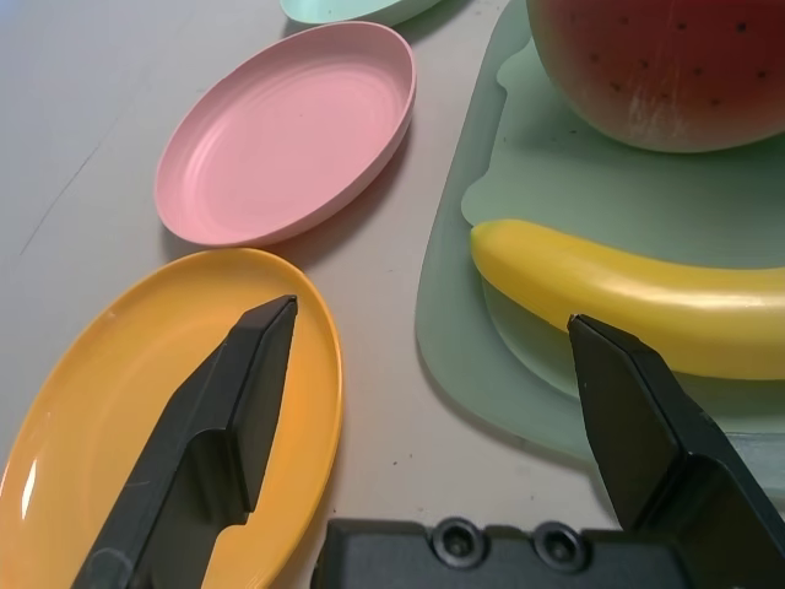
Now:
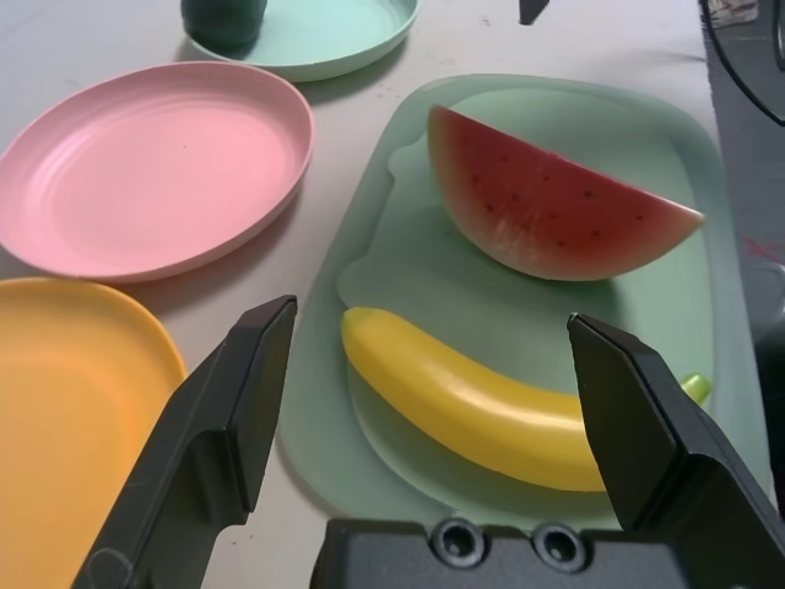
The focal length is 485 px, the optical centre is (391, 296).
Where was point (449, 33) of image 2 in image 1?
out of view
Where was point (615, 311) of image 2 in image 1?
out of view
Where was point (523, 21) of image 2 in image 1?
out of view
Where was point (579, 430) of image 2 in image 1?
[763, 301]
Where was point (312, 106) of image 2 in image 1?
[411, 42]
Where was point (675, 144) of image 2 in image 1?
out of view
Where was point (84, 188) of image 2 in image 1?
[225, 171]
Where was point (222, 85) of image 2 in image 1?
[324, 47]
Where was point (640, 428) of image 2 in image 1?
on the gripper
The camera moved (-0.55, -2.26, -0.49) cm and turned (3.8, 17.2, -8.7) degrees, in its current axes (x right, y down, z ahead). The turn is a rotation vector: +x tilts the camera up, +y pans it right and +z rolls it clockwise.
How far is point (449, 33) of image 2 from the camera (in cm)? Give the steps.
Match in image 1: out of view, so can't triangulate
Depth by eye ≈ 40.9 cm
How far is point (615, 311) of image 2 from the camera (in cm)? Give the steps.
Match in image 1: out of view, so can't triangulate
Depth by eye ≈ 23.9 cm
